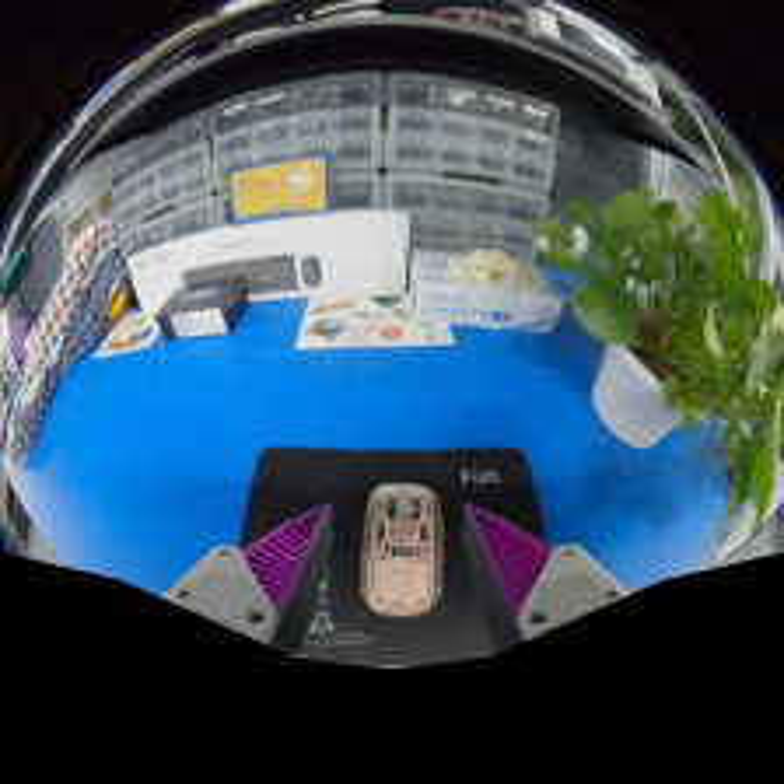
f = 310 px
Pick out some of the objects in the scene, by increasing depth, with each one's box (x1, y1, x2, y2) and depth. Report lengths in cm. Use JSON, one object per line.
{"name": "black mouse pad", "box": [242, 448, 546, 665], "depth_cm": 25.7}
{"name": "yellow box", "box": [231, 154, 332, 224], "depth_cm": 34.1}
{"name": "small black box", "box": [158, 276, 248, 340], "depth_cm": 37.9}
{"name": "clear plastic drawer cabinet", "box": [217, 172, 382, 224], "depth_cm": 40.9}
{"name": "sticker sheet", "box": [298, 298, 455, 350], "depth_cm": 43.0}
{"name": "clear plastic drawer cabinet", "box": [385, 172, 550, 259], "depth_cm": 44.7}

